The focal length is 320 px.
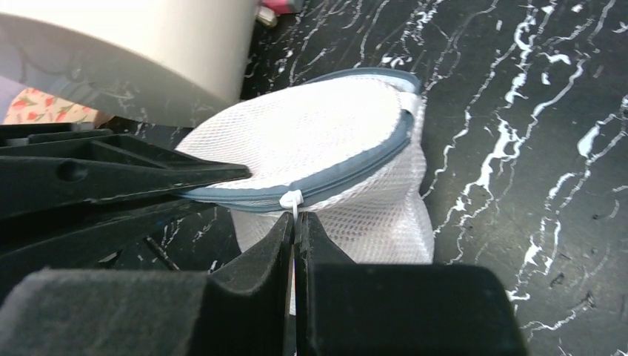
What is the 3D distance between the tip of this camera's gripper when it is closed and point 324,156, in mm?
35

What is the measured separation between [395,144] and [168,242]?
0.36 meters

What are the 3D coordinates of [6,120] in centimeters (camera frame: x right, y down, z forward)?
(-56.9, -11.2, 58.7)

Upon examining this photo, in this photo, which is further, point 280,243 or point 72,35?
point 72,35

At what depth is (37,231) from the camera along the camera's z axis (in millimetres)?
123

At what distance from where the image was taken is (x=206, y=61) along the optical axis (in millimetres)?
277

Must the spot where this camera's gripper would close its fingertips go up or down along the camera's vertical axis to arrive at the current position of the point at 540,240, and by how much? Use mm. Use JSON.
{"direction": "down", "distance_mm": 30}

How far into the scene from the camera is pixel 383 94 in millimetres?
188

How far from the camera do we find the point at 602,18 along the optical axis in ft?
0.88

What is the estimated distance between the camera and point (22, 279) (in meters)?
0.11

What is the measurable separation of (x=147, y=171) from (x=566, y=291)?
11.74 inches

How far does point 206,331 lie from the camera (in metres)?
0.03

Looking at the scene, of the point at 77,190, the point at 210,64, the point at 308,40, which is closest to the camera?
the point at 77,190

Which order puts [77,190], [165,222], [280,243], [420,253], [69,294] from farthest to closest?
[420,253] → [165,222] → [77,190] → [280,243] → [69,294]

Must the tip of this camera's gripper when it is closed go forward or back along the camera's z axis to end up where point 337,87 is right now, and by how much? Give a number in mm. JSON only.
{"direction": "forward", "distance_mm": 56}

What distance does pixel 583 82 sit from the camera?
26.4 centimetres

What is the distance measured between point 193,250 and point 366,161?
12.40 inches

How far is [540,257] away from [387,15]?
28.1 centimetres

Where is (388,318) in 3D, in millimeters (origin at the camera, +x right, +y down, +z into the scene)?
(7, 13, 31)

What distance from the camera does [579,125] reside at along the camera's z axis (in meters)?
0.26

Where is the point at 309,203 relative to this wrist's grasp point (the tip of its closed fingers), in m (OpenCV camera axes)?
(0.006, -0.007, 0.000)

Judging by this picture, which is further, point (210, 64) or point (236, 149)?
point (210, 64)

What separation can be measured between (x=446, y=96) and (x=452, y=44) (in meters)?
0.05

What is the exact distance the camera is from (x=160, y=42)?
0.777 feet

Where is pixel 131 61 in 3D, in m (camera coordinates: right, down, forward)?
(-0.138, -0.090, 0.239)

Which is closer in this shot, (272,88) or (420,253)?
(420,253)

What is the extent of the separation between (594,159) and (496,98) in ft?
0.29
